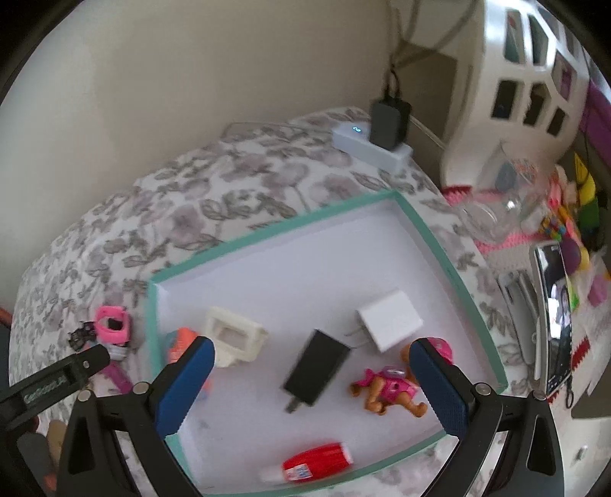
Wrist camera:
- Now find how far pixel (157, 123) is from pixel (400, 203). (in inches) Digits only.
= 18.8
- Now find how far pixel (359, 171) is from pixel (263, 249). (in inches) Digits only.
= 6.7
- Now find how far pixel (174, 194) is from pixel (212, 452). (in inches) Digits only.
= 14.4
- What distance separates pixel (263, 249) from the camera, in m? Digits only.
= 0.246
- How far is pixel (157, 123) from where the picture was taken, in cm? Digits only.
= 33.5
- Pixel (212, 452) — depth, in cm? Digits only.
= 15.6
